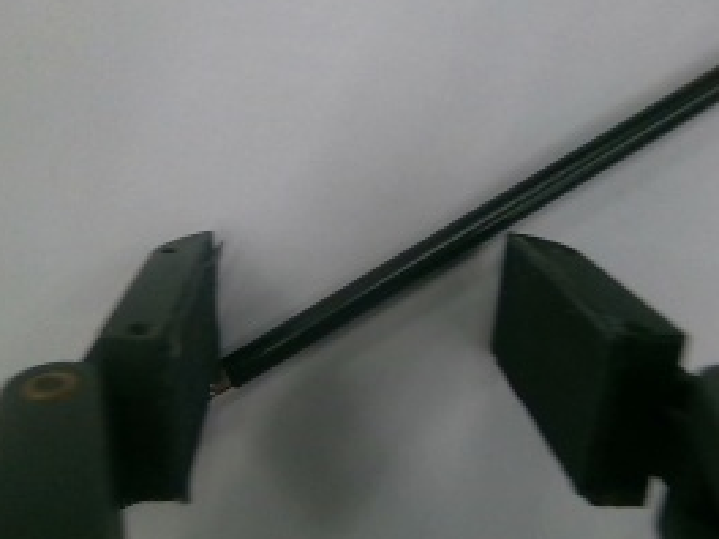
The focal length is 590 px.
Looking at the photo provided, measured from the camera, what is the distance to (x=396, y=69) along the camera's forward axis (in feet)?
0.360

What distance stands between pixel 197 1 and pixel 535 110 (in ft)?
0.214

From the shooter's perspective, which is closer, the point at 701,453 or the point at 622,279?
the point at 701,453

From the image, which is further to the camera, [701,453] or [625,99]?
[625,99]

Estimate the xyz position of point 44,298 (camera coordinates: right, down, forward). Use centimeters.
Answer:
(-6.0, 0.5, 10.6)

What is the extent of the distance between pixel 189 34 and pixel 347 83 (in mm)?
30

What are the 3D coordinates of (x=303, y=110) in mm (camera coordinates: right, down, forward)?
(-11, -29, 109)

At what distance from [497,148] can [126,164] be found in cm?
6.9

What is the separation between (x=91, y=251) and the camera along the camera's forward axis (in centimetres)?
10.7

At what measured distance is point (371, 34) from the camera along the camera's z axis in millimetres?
109

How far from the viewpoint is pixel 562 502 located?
116mm

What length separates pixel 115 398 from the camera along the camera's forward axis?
0.219 ft

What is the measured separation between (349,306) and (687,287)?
0.063 m

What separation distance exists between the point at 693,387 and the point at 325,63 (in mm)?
77

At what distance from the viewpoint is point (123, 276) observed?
4.22 inches

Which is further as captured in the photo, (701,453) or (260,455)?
(260,455)

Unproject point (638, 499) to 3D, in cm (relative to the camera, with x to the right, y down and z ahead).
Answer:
(3.4, 2.9, 7.7)

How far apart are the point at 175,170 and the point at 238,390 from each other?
43 mm

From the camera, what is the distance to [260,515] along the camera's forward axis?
0.366 feet

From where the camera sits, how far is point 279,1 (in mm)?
107

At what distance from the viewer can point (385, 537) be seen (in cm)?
11.4
